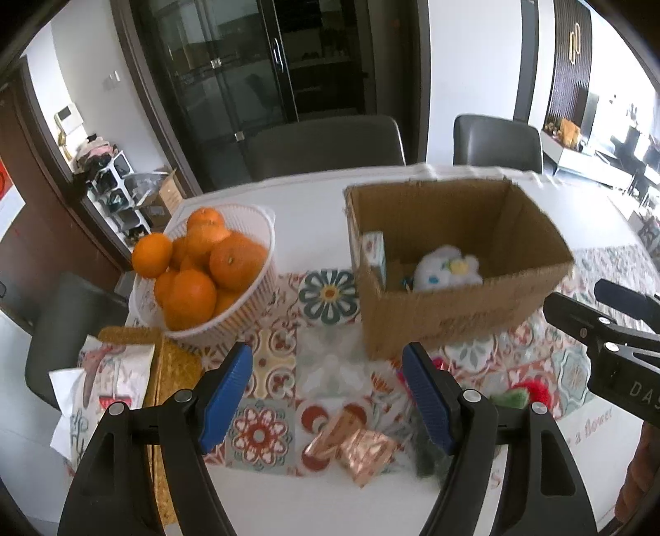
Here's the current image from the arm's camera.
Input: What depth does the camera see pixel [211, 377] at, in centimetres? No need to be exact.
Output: 8 centimetres
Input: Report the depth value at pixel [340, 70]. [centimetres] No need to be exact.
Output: 215 centimetres
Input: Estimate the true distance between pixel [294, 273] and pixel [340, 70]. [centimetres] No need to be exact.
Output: 296 centimetres
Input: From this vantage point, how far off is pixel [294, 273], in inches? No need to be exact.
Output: 16 inches
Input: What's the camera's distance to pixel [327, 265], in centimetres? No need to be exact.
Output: 40 centimetres
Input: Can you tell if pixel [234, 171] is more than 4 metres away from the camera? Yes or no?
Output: No
